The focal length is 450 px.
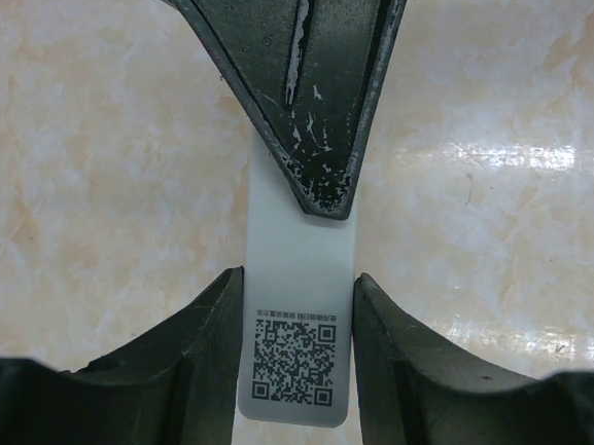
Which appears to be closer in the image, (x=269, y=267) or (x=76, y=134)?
(x=269, y=267)

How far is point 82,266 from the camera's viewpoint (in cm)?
35.9

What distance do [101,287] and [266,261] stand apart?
0.262m

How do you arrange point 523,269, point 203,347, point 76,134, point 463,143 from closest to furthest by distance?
point 203,347, point 523,269, point 463,143, point 76,134

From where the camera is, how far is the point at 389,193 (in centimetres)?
31.2

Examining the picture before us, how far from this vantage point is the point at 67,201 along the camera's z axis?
0.372m

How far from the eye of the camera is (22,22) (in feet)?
1.357

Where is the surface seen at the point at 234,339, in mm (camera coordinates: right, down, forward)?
(-17, 31, 117)

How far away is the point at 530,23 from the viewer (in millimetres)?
307

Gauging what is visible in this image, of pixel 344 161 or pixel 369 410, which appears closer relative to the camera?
pixel 369 410

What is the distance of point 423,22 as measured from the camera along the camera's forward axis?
1.067 feet

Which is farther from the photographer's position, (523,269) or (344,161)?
(523,269)

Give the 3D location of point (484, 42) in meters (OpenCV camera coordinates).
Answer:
(0.132, -0.127, 0.313)

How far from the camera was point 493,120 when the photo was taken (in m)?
0.303

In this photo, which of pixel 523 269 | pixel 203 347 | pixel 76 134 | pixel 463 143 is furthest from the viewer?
pixel 76 134

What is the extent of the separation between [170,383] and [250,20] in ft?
0.305

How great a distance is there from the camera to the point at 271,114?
0.406ft

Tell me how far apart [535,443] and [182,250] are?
32.3 centimetres

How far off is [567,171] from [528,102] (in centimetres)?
5.3

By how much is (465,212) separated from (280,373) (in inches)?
8.16

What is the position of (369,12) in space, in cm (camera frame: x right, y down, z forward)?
(1.9, -5.5, 11.6)

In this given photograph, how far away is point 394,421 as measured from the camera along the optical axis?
74 millimetres

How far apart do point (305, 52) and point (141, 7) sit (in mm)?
331
